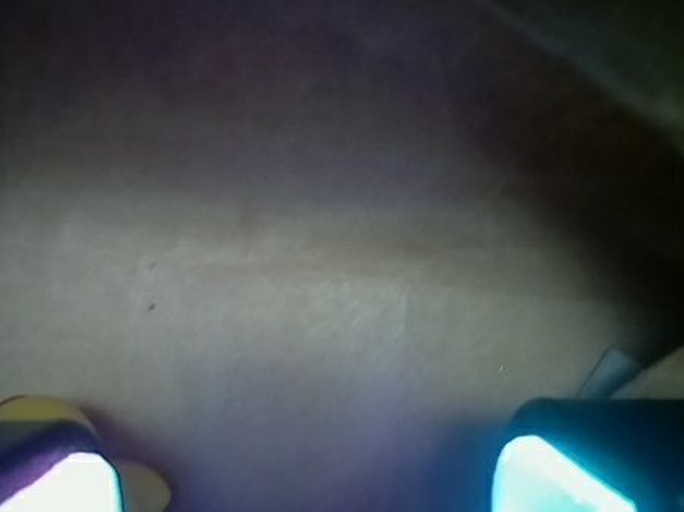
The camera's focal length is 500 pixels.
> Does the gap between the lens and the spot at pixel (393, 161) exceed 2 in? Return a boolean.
true
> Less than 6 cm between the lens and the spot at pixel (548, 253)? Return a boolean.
false
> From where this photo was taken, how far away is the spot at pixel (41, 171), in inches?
roughly 3.2 in
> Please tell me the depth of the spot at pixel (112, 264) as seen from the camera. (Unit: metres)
roughly 0.081 m
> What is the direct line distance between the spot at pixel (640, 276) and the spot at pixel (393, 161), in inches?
roughly 1.9 in
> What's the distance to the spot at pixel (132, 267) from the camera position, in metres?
roughly 0.082 m
